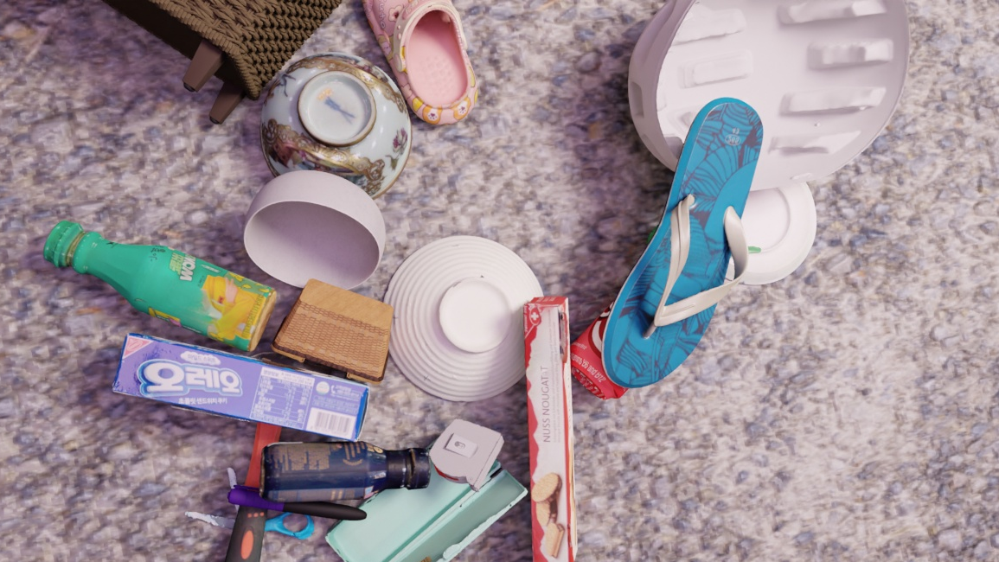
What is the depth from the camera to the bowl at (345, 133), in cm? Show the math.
Edge pixels: (260, 127), (412, 127)
True span parallel to the image plane ~ 15.1 cm
Span in the image = 412 - 260 = 152 px
Focal length ~ 790 px
Depth = focal length * true span / span in the image = 790 * 15.1 / 152 = 78.5 cm
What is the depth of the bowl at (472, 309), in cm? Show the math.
Edge pixels: (463, 236), (463, 402)
True span parallel to the image plane ~ 17.0 cm
Span in the image = 402 - 236 = 166 px
Depth = focal length * true span / span in the image = 790 * 17.0 / 166 = 80.9 cm
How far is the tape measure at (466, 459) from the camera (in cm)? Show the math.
Edge pixels: (435, 440), (492, 466)
True span parallel to the image plane ~ 6.3 cm
Span in the image = sqrt((492 - 435)**2 + (466 - 440)**2) = 63 px
Depth = focal length * true span / span in the image = 790 * 6.3 / 63 = 79.0 cm
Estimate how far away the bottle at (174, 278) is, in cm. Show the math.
Edge pixels: (46, 238), (266, 322)
True span parallel to the image plane ~ 22.7 cm
Span in the image = sqrt((266 - 46)**2 + (322 - 238)**2) = 235 px
Depth = focal length * true span / span in the image = 790 * 22.7 / 235 = 76.3 cm
